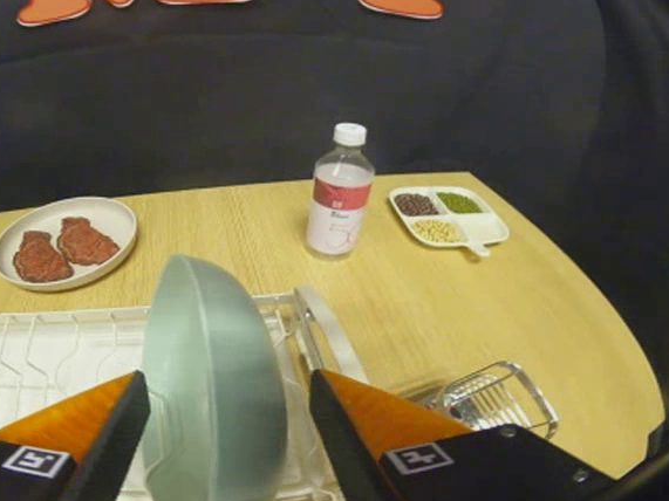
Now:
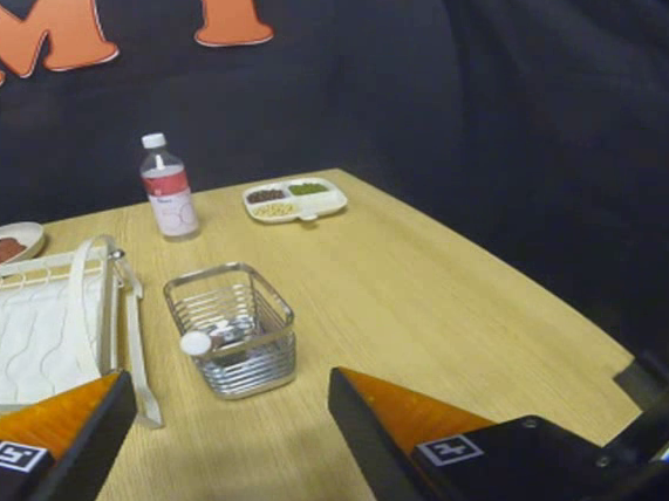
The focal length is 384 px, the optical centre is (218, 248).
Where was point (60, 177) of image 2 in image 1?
[150, 139]
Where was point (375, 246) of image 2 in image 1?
[533, 302]
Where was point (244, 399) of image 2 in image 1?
hidden
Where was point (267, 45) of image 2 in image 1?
[432, 22]
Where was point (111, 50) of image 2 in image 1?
out of view
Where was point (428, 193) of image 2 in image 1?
[530, 210]
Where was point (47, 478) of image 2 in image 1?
on the gripper
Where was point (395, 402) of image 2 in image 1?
on the gripper
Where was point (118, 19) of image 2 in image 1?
out of view
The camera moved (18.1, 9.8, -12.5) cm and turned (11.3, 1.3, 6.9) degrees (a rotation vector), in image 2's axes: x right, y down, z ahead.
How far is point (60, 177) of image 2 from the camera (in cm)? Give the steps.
In image 1: (150, 139)
Lens distortion: too large to triangulate
Depth ~ 70.5 cm
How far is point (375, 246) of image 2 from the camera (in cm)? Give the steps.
In image 1: (533, 302)
Lens distortion: too large to triangulate
Depth ~ 45.7 cm
